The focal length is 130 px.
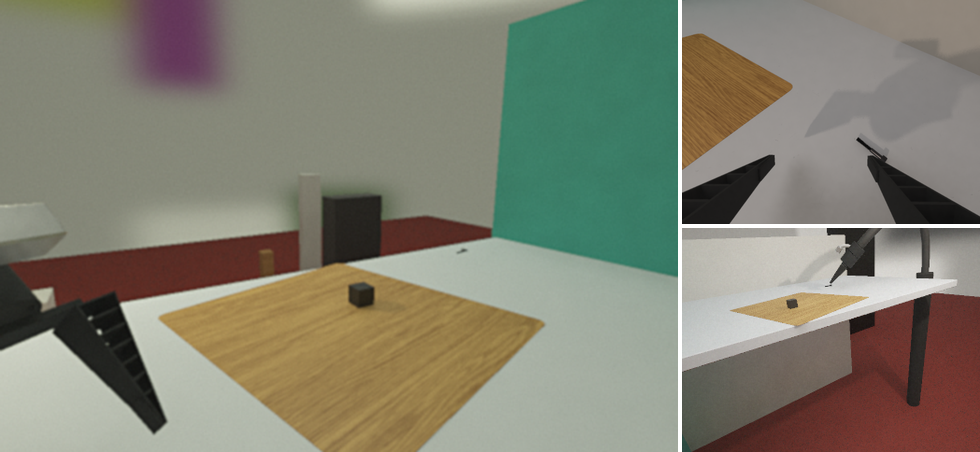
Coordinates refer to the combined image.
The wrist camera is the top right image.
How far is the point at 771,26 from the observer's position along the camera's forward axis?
0.404 metres

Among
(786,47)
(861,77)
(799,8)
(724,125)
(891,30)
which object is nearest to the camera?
(724,125)

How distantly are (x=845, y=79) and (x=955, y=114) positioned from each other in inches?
8.05

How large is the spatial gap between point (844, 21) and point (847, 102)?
40.8 centimetres

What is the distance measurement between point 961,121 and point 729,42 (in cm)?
53.4

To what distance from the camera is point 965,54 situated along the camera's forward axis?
0.302 m

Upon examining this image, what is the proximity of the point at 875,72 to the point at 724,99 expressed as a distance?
0.970 feet

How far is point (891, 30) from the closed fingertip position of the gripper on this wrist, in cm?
45.2

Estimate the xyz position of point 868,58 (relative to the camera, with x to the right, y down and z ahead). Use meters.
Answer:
(0.096, -0.135, 0.320)

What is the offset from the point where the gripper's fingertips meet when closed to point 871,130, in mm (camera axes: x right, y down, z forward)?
(71, -20, 66)

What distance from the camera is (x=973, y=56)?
294mm

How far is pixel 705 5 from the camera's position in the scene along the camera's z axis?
0.495 m

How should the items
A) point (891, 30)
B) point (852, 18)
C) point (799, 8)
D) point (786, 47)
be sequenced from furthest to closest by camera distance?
point (799, 8) → point (852, 18) → point (891, 30) → point (786, 47)

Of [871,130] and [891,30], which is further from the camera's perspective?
[891,30]

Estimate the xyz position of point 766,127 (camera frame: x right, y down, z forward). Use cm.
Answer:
(-9.4, 2.2, 18.3)

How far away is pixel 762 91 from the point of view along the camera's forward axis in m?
0.226

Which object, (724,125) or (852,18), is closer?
(724,125)

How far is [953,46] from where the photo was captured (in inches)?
12.22

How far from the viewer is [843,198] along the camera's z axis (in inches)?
5.38

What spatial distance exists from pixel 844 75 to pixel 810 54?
112mm

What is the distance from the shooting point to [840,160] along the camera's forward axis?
0.161m

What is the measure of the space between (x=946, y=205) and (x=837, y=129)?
0.448ft

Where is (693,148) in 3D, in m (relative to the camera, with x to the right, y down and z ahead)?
(-0.173, 0.045, 0.159)

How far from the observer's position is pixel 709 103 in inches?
8.00

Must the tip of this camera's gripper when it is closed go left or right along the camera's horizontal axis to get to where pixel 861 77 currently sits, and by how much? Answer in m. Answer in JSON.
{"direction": "right", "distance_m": 0.074}
